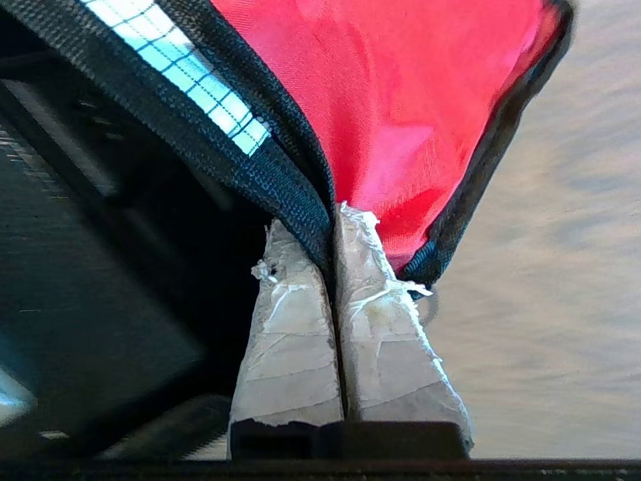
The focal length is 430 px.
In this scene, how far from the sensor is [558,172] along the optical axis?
0.887ft

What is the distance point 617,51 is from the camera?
24.3 cm

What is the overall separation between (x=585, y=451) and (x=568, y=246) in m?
0.218

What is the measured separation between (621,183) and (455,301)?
12.2 centimetres

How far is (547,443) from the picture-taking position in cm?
38.8

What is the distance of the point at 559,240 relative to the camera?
29.2cm

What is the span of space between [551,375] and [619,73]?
8.66 inches

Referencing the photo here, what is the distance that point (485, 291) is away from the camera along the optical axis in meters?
0.308

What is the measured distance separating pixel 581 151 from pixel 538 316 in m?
0.120

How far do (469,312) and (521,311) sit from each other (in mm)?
37

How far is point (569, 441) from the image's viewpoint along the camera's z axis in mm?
388

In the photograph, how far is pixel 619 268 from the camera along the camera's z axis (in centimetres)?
30.4

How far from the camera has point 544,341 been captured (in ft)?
1.086

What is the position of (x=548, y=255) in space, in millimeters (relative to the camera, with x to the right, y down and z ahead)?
(148, 10, 296)

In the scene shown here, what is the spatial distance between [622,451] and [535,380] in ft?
0.419

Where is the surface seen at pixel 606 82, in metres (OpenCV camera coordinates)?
(0.155, -0.086, 0.249)

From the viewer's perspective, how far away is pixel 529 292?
1.016 feet

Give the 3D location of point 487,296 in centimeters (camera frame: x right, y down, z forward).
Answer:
(11.5, 3.9, 31.0)
